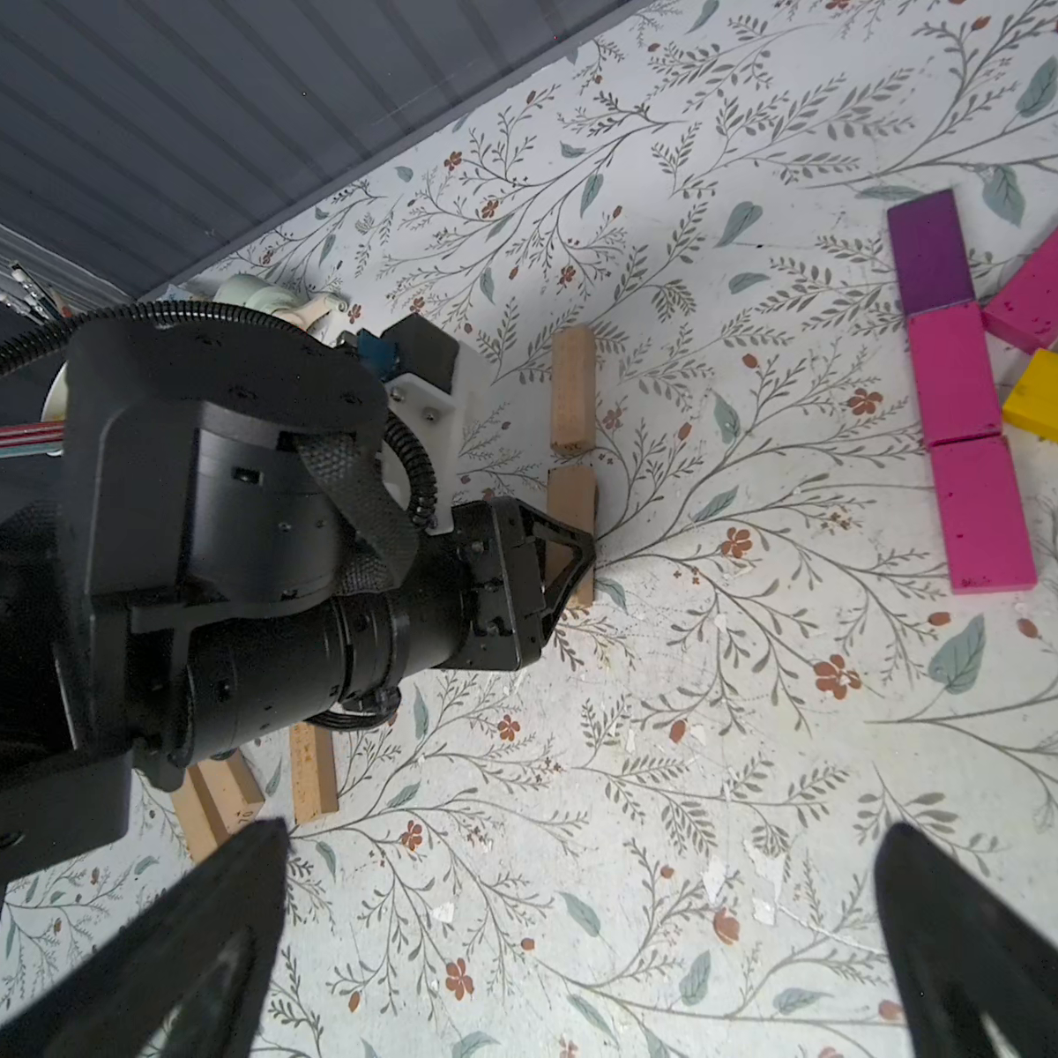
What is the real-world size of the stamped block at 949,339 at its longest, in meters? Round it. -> around 0.06 meters
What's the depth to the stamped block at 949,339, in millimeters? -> It's 273 millimeters away.
